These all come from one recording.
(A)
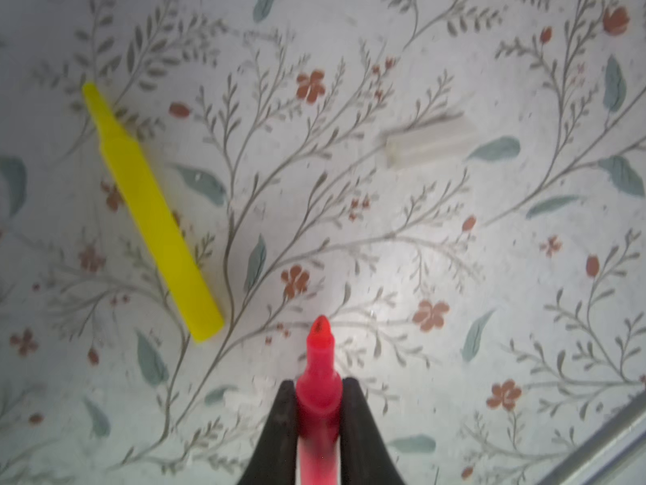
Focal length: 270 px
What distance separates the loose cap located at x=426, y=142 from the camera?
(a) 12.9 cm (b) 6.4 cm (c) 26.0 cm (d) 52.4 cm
a

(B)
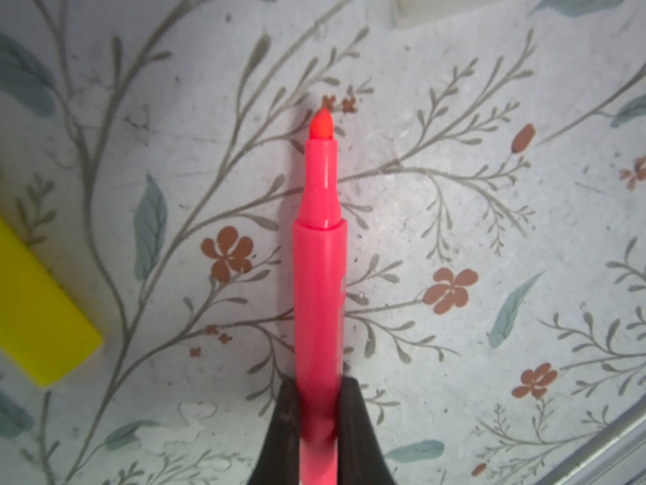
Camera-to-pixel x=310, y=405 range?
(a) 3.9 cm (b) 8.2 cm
b

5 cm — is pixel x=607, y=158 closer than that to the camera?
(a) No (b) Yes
a

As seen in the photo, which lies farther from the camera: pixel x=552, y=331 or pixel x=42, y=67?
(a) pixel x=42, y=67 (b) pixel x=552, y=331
b

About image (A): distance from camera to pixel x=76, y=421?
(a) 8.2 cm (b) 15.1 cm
b

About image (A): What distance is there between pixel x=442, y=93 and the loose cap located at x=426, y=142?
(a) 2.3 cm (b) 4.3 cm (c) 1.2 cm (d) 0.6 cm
a

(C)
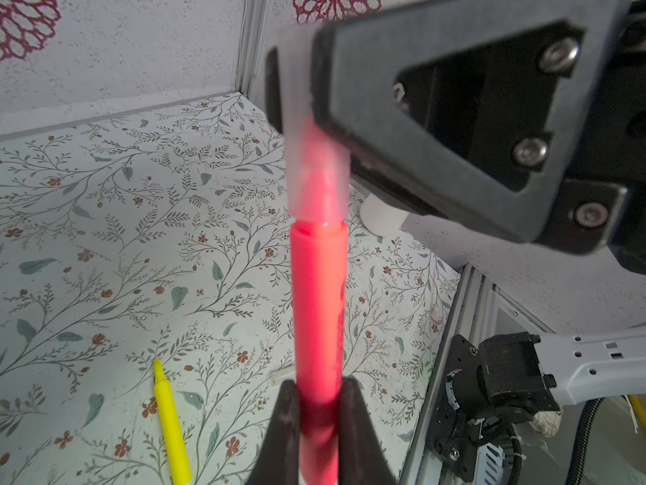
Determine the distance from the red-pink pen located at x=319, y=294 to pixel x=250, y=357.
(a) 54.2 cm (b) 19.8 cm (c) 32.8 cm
c

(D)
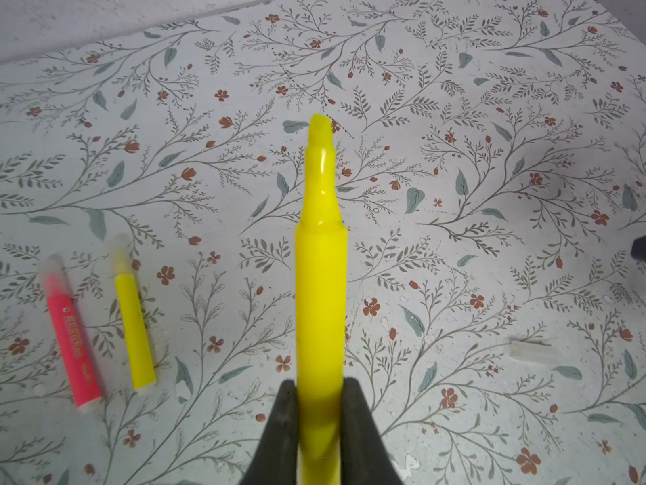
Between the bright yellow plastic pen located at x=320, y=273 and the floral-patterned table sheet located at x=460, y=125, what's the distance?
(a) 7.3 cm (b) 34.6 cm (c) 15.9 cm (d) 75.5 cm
b

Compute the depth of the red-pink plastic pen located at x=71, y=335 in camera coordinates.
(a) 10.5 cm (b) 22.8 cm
b

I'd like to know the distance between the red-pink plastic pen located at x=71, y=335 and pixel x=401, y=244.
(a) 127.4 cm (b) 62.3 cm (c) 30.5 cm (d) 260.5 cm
c

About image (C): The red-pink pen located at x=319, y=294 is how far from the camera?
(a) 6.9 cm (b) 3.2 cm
a

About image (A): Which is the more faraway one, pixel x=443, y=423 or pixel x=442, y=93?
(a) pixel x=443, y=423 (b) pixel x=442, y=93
a

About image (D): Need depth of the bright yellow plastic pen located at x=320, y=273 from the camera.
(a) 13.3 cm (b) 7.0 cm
b

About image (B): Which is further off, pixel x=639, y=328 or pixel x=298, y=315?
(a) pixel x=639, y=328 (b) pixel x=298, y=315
a

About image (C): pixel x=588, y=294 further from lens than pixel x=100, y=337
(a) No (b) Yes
b

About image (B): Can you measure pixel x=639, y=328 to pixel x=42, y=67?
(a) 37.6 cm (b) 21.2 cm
b

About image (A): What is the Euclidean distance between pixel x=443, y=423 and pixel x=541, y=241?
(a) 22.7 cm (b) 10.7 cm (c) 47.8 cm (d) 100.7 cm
b

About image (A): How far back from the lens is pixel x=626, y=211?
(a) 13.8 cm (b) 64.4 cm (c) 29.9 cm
a

